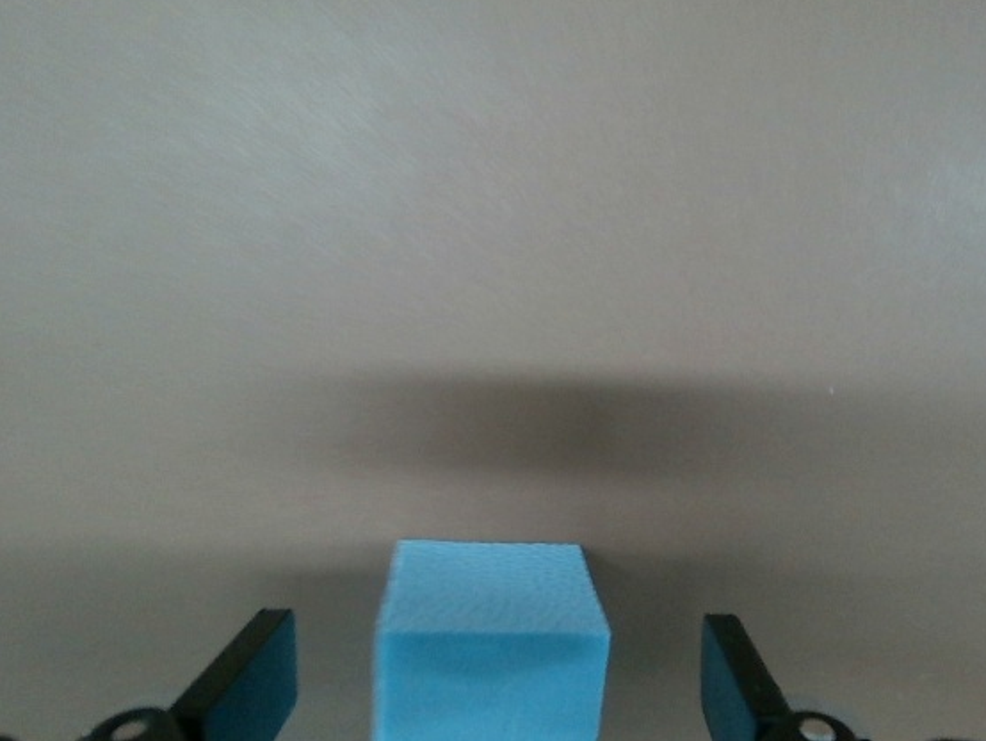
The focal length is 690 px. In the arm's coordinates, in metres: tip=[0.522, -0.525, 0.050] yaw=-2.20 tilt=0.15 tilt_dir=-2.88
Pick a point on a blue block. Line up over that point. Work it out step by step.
Blue block: at (490, 661)
Going straight down, the gripper lands at: (501, 626)
Gap right in the picture ≈ -0.003 m
Gap up in the picture ≈ -0.004 m
Picture right, in the arm's axes = (cos(yaw), sin(yaw)) = (cos(-2.20), sin(-2.20)) = (-0.589, -0.808)
Picture up, in the arm's axes = (-sin(yaw), cos(yaw)) = (0.808, -0.589)
Move = gap right × picture right + gap up × picture up = -0.003 × (-0.589, -0.808) + (-0.004) × (0.808, -0.589) = (-0.001, 0.005) m
Goal = tip + move = (0.522, -0.525) + (-0.001, 0.005) = (0.521, -0.520) m
Distance to move = √((-0.001)² + 0.005²) = 0.005 m
Lined up before the move (within 0.02 m)? 0.005 < 0.02, so yes
